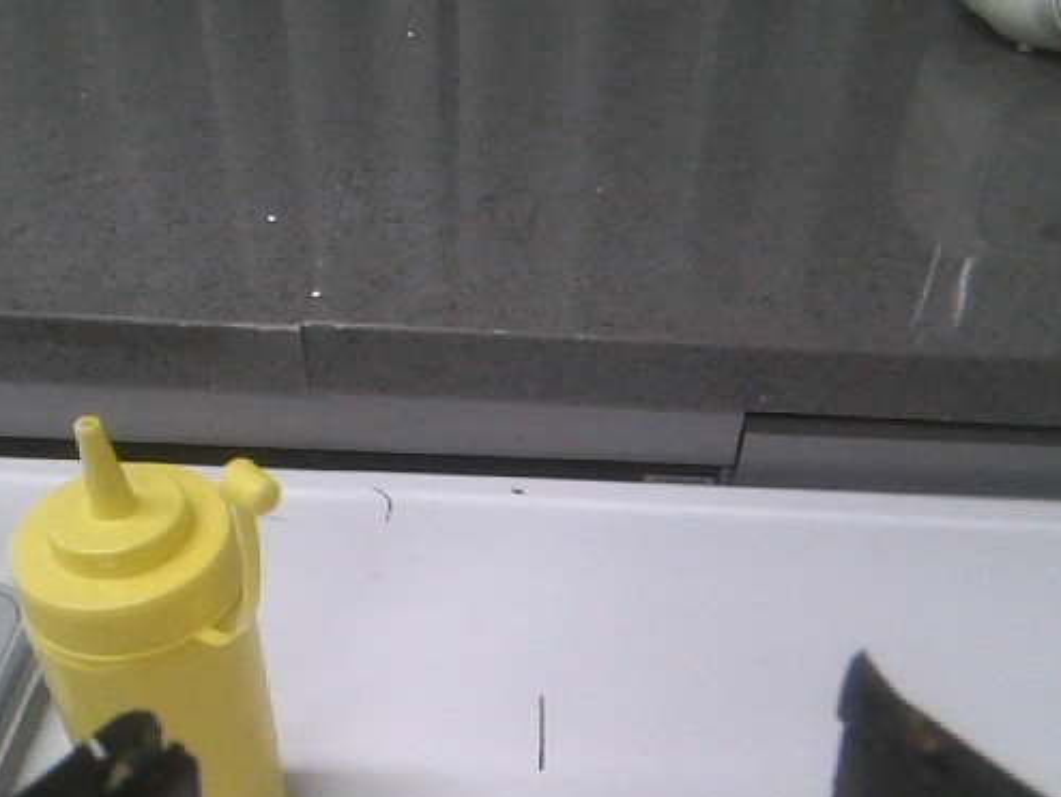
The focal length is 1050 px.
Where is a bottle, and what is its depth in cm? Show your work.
Pixel: (138, 557)
Edge pixels: (42, 669), (263, 662)
Span in the image = sqrt((263 - 42)^2 + (669 - 662)^2) = 221 px
Physical span ≈ 6.2 cm
Distance from the camera = focal length * physical span / span in the image = 1050 * 6.2 / 221 = 29.5 cm
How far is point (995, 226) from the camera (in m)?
0.597
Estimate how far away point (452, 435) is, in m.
0.556
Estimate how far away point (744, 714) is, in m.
0.452
